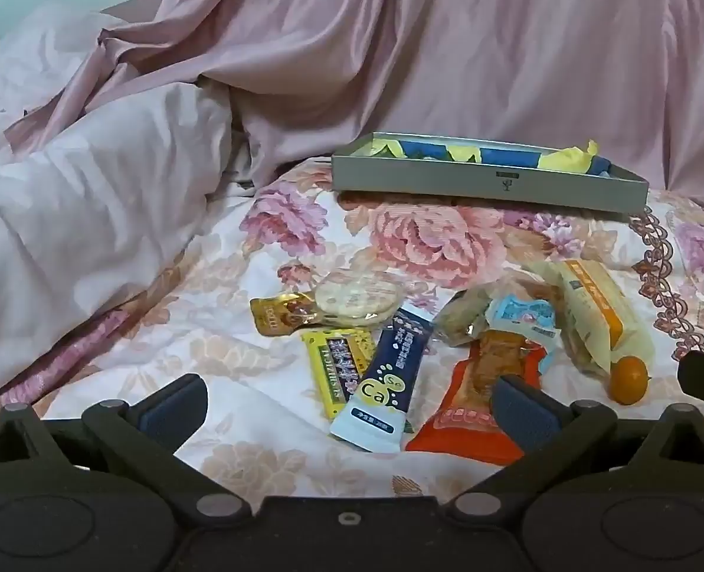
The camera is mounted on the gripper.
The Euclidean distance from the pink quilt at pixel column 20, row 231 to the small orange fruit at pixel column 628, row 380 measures 467 millimeters.
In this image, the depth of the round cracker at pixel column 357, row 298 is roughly 363 millimeters.
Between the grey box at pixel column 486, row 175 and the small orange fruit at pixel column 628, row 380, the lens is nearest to the small orange fruit.
